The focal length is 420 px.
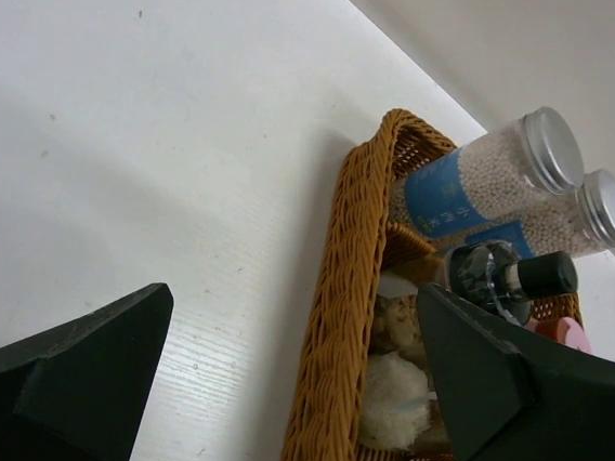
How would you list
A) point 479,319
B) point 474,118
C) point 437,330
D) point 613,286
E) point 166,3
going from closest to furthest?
point 479,319
point 437,330
point 166,3
point 474,118
point 613,286

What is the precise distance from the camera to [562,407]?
6.4 cm

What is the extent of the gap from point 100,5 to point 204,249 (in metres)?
0.180

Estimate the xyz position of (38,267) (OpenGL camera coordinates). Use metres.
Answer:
(-0.136, -0.019, -0.210)

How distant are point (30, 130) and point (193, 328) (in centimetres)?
14.2

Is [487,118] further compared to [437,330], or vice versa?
[487,118]

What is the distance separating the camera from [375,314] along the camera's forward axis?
0.301m

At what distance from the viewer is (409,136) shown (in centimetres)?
37.0

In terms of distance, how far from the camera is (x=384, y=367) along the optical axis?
0.911 ft

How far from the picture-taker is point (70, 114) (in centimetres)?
24.9

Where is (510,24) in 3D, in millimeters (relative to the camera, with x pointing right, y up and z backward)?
(239, 242, -502)

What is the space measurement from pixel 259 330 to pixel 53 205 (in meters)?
0.140

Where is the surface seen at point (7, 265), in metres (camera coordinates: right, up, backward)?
(-0.147, -0.017, -0.203)

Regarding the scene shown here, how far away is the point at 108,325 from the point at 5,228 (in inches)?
5.77

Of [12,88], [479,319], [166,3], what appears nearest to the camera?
[479,319]

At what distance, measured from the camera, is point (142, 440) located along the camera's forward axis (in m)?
0.210

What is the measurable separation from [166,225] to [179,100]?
0.097m

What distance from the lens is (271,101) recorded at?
35.5 cm

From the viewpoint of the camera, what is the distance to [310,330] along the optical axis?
11.30 inches

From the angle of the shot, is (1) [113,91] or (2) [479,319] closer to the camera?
(2) [479,319]

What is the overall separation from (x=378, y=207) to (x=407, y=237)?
0.105ft

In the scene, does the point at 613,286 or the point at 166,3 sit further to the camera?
the point at 613,286

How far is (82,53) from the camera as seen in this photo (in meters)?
0.267
